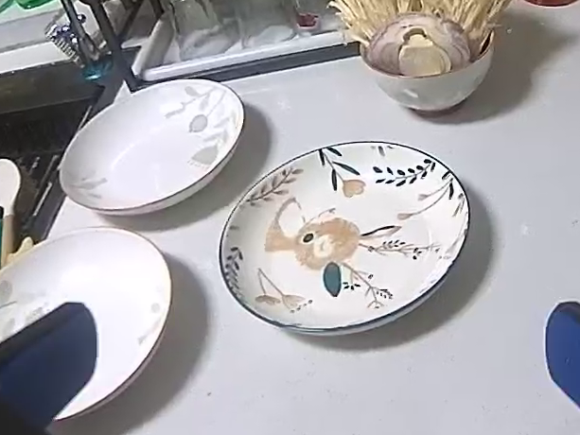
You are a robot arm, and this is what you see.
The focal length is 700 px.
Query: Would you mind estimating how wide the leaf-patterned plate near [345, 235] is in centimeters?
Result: roughly 18.3 cm
